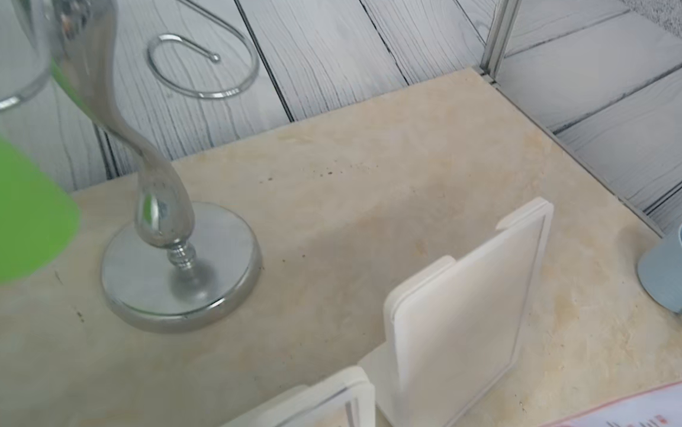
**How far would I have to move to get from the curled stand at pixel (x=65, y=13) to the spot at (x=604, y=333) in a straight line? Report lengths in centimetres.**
That's roughly 56.8 centimeters.

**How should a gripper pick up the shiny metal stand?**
Grip its slim, curvy stem firmly above the round base and lift it straight up, keeping it upright.

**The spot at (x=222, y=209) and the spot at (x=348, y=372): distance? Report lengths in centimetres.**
My estimate is 34.1 centimeters.

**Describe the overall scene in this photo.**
A shiny silver metal stand with a round base and a curled arm sits on a beige, marble-patterned surface. Pale upright pieces with rounded corners stand near the front, and a bright green shape shows at the left edge. White wood-patterned panels with dark seams are visible behind the surface.

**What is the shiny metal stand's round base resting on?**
The beige marble-patterned surface

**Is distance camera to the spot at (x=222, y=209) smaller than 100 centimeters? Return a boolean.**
true

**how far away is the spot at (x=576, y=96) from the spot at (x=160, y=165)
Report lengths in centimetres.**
~65.9 centimeters

